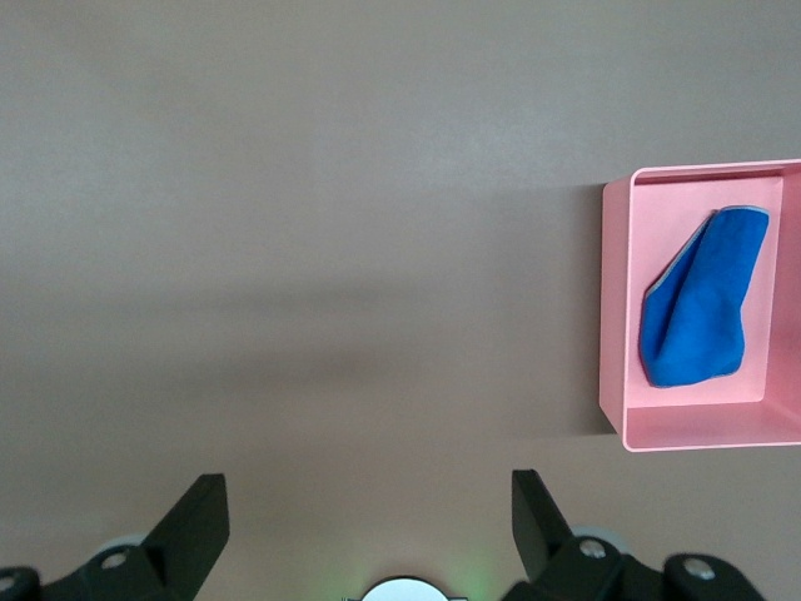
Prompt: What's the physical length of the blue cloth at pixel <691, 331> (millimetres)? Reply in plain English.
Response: The longest visible dimension of the blue cloth at pixel <691, 331> is 219 mm.

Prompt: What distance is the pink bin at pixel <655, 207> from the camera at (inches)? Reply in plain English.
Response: The estimated depth of the pink bin at pixel <655, 207> from the camera is 24 in.

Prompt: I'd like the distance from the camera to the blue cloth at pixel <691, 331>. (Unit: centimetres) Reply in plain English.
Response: From the lens, the blue cloth at pixel <691, 331> is about 60 cm away.

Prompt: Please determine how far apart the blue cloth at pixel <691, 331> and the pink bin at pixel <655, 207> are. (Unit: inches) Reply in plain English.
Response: A string stretched from the blue cloth at pixel <691, 331> to the pink bin at pixel <655, 207> would measure 6 in.

